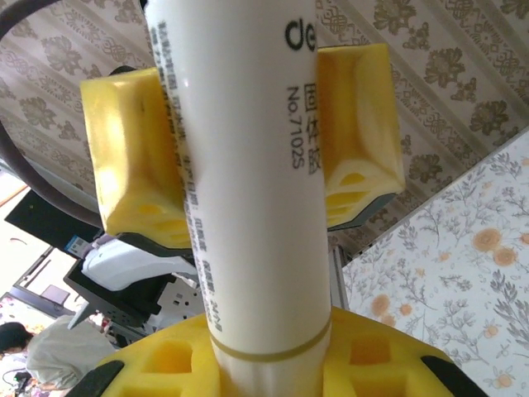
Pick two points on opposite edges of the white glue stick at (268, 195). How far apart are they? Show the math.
Physical size ~ 2.2 cm
Endpoints: (185, 200), (323, 193)
Apparent size = sqrt((323 - 185)**2 + (200 - 193)**2) = 138 px
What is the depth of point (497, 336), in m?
0.395
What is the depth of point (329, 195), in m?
0.066
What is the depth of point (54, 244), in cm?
84.4
